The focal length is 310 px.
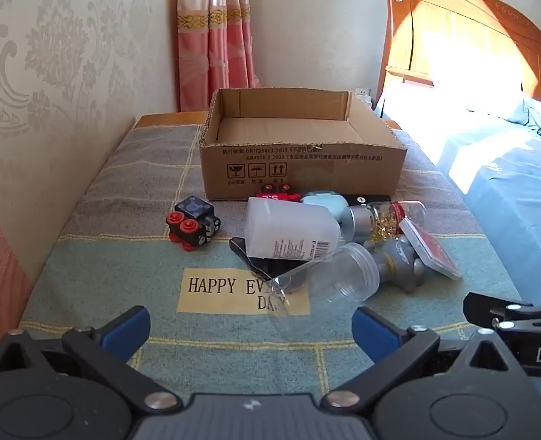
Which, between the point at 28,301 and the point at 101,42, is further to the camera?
the point at 101,42

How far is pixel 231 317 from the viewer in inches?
10.27

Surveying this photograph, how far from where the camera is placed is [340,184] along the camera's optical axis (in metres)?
0.379

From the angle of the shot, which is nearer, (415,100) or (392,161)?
(392,161)

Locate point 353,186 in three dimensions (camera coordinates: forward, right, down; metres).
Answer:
(0.384, 0.105, -0.042)

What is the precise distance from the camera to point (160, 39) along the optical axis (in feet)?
2.389

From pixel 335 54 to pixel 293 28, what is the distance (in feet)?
0.853

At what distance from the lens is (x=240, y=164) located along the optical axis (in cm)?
34.8

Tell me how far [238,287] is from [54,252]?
0.735 feet

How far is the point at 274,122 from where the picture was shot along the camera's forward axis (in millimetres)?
545

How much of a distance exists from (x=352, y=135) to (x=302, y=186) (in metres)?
0.209

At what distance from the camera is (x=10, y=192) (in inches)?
8.92

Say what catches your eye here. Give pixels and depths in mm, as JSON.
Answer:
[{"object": "papered wall", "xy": [47, 60], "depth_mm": 262}, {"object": "empty cardboard box", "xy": [297, 152], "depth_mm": 346}, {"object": "capsule bottle", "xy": [384, 216], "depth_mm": 313}, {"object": "black-red toy", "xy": [195, 223], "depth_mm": 309}, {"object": "cloth-covered table", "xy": [122, 264], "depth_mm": 297}, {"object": "pink curtain", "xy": [214, 31], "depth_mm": 848}]

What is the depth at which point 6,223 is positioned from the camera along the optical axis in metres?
0.220

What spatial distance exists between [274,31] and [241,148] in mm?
1318

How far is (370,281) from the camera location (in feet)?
0.813

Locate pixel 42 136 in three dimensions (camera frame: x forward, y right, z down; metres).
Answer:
(0.279, -0.261, -0.101)
